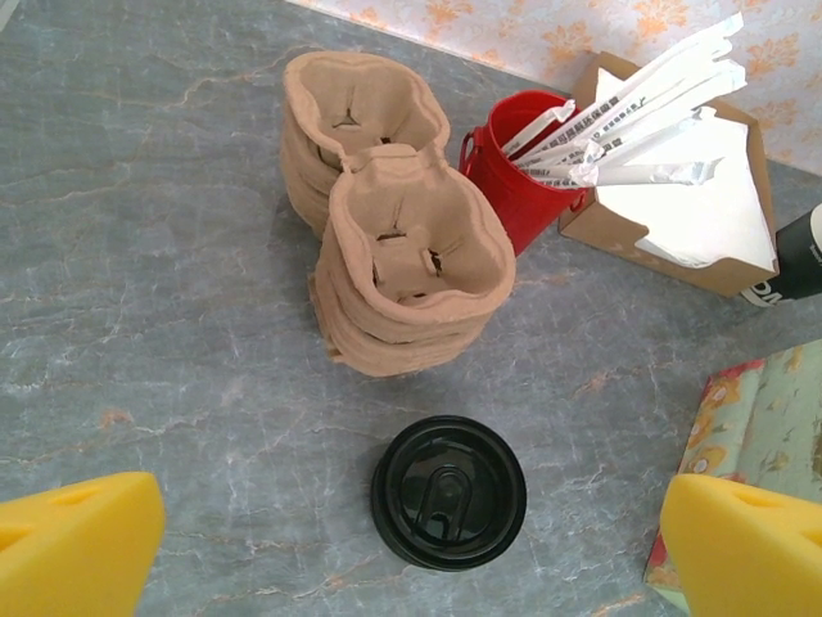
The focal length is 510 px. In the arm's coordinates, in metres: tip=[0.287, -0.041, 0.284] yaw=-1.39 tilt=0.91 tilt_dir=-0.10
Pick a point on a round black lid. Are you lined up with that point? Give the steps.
Round black lid: at (450, 481)
Spot straight below the gripper: (281, 520)
Gap right in the picture ≈ 0.099 m
Gap up in the picture ≈ 0.023 m
Picture right, in the arm's axes = (cos(yaw), sin(yaw)) = (cos(-1.39), sin(-1.39)) = (0.180, -0.984)
Picture up, in the arm's axes = (-sin(yaw), cos(yaw)) = (0.984, 0.180)
Move = gap right × picture right + gap up × picture up = 0.099 × (0.180, -0.984) + 0.023 × (0.984, 0.180) = (0.040, -0.093) m
New position = tip + move = (0.287, -0.041) + (0.040, -0.093) = (0.327, -0.134) m
Length of the move = √(0.040² + (-0.093)²) = 0.101 m
Lined up (within 0.02 m)? 0.101 ≥ 0.02, so no
